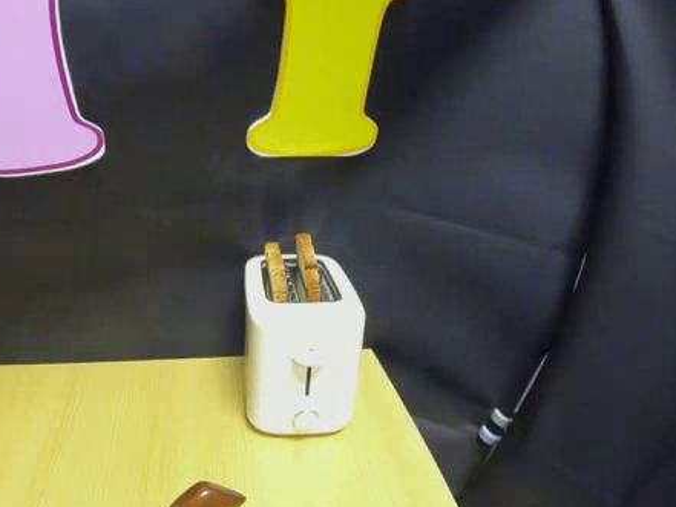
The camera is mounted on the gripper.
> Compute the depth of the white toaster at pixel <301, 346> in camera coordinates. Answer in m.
0.473 m
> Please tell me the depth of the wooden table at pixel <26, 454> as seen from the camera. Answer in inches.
16.4 in
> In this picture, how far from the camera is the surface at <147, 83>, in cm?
44.7 cm
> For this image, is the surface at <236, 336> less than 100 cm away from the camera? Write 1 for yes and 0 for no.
1
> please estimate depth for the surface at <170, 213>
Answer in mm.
542 mm
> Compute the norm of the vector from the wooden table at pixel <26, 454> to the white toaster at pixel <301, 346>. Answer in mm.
339 mm
